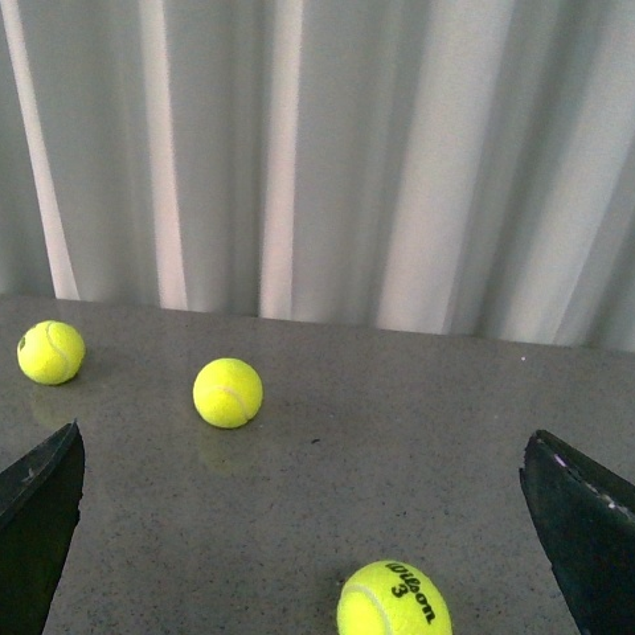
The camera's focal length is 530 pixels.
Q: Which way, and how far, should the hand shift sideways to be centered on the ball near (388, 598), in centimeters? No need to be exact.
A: 7 cm right
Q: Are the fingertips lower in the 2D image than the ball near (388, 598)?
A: nope
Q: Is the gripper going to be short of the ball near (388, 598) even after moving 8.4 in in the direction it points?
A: nope
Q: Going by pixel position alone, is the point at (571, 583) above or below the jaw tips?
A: below
